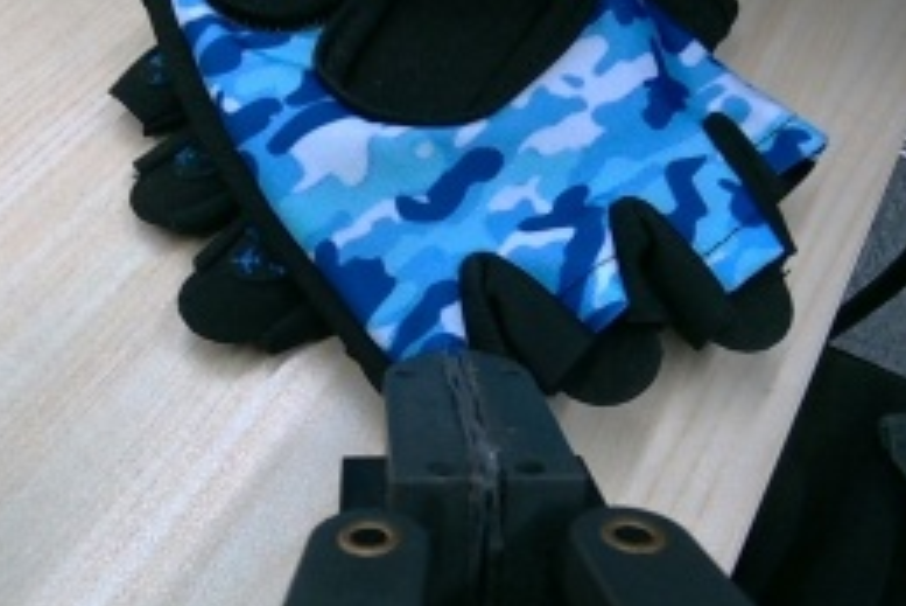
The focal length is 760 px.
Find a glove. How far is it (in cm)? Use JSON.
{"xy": [543, 218], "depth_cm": 12.2}
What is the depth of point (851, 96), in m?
0.166
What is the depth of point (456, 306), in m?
0.116
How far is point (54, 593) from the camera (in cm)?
10.8
